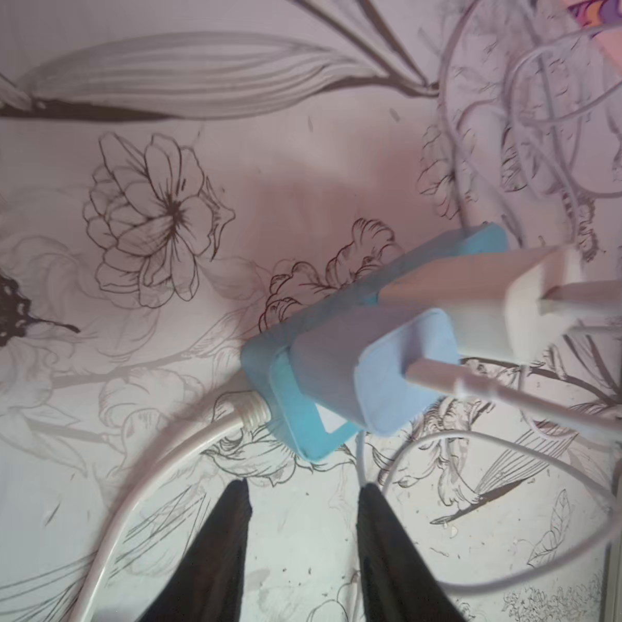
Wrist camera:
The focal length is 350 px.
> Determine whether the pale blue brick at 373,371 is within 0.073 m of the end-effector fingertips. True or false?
true
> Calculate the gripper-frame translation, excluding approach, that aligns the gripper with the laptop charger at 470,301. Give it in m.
right 0.054, up 0.037
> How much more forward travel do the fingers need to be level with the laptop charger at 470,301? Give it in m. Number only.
0.041
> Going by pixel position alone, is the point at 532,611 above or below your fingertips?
below
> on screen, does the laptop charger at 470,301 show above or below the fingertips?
above
